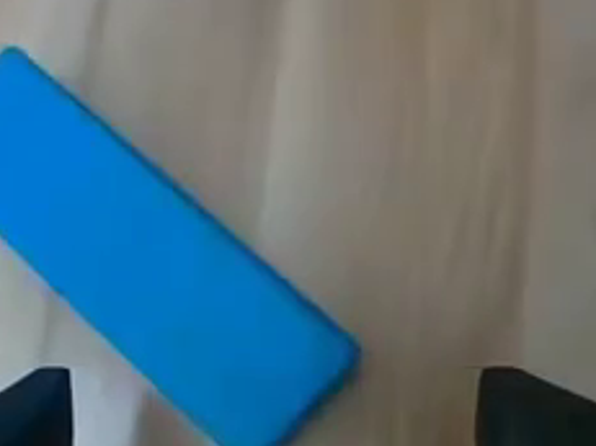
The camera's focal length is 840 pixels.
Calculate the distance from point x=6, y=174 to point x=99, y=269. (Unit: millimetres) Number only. 22
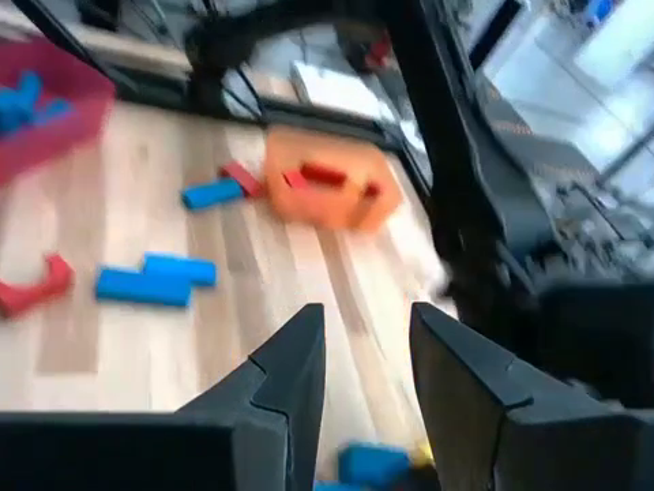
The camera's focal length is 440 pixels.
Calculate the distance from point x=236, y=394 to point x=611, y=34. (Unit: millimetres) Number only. 5153
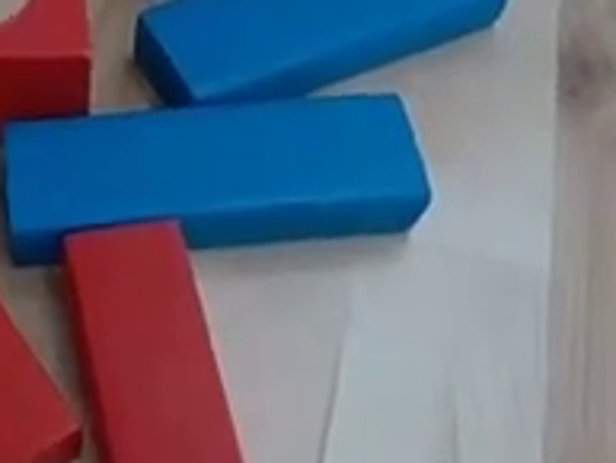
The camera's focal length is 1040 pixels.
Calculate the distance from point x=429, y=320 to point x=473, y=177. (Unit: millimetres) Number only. 42
